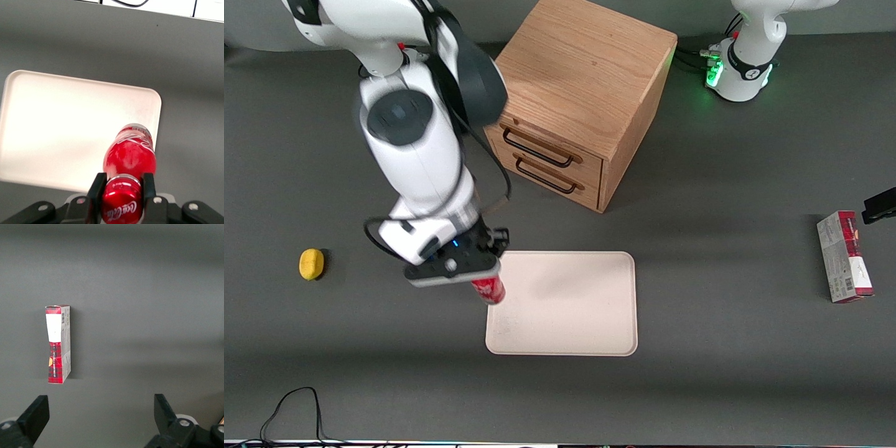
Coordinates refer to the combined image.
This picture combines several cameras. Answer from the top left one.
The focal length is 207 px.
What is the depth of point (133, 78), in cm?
50.9
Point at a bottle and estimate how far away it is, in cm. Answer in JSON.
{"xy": [129, 157], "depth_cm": 16.1}
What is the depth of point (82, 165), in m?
0.497
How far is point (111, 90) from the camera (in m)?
0.505
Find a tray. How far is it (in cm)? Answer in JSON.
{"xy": [52, 135], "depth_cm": 49.6}
